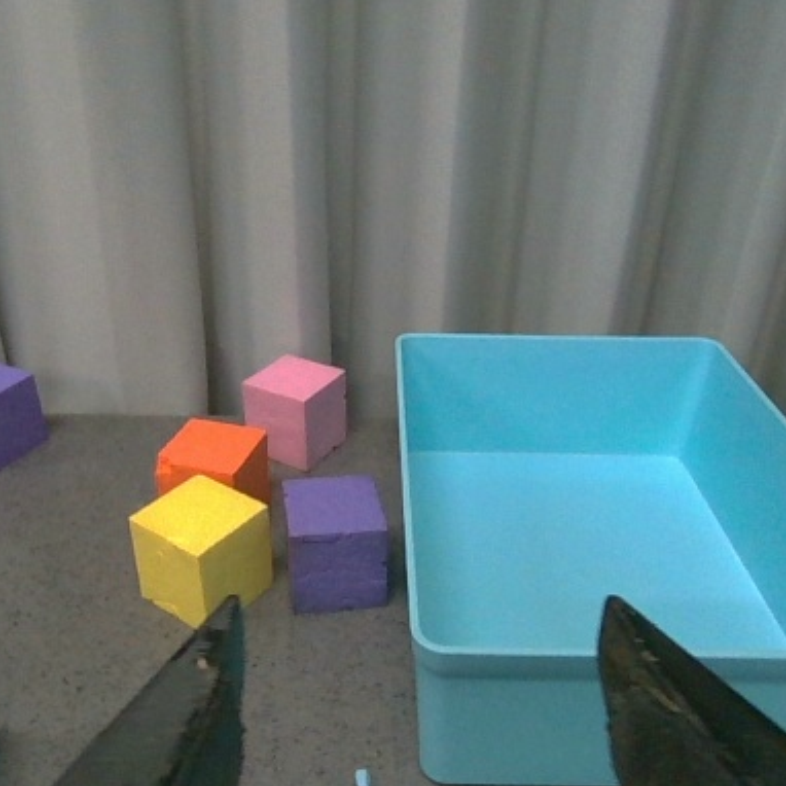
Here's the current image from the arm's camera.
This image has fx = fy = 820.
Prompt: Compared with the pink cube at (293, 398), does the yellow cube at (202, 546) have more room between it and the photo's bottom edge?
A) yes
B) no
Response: B

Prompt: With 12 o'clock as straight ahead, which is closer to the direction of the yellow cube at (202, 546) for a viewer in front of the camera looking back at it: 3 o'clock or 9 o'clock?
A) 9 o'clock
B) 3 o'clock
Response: B

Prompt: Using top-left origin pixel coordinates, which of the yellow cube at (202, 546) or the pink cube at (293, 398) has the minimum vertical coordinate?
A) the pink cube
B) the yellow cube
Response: A

